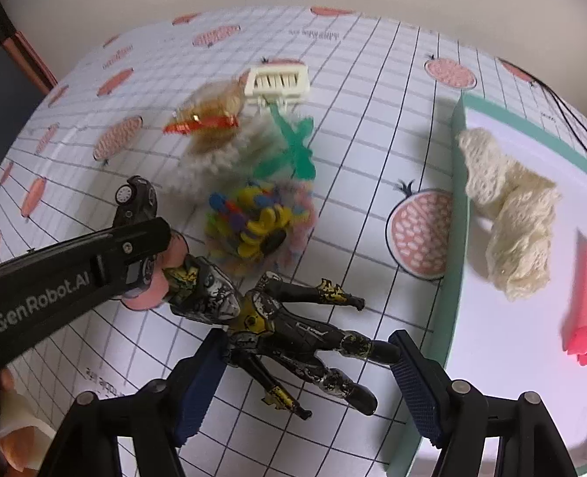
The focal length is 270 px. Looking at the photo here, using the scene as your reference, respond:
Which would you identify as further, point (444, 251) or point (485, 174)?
point (444, 251)

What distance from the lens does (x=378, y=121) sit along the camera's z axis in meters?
0.201

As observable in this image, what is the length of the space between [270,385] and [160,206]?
161 millimetres

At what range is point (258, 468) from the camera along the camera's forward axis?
0.393ft

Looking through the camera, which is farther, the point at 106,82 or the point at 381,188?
the point at 106,82

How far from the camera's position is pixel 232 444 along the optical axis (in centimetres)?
12.7

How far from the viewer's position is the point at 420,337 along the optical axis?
139 mm

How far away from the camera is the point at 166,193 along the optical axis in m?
0.199

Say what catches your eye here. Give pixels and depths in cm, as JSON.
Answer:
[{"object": "teal tray", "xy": [454, 257], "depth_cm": 13.8}]

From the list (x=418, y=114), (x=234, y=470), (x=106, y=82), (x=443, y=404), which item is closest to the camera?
(x=443, y=404)

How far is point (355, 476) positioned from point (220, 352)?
12.0cm

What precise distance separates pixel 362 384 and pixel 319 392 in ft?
0.084

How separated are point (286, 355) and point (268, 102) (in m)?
0.187

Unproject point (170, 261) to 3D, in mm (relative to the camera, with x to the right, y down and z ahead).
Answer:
(-86, 15, 174)

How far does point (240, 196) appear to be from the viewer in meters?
0.149

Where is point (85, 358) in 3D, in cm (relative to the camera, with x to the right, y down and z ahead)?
(-17.5, 9.4, 15.6)

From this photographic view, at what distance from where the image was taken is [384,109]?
206 mm

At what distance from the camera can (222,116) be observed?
167 mm
